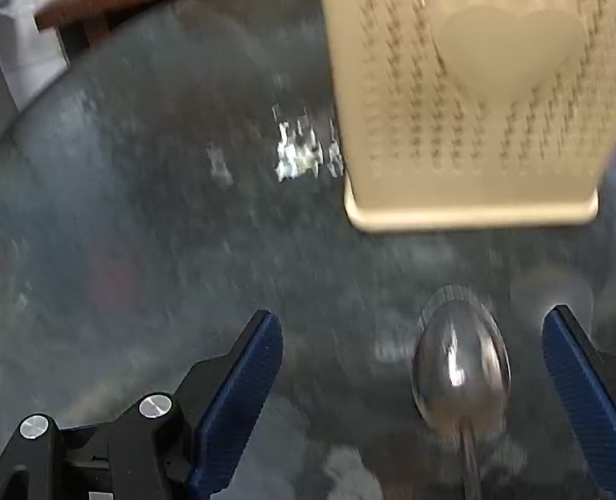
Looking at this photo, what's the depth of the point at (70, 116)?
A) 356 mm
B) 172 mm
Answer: A
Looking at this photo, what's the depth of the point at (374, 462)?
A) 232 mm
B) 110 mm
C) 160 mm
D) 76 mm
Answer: C
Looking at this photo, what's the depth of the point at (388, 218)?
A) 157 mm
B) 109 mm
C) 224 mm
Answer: C
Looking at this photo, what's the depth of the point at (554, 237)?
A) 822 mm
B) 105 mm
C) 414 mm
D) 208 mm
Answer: D
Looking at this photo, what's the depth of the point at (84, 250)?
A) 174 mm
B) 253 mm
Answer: B
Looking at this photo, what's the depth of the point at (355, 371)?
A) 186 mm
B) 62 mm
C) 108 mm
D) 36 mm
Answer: A
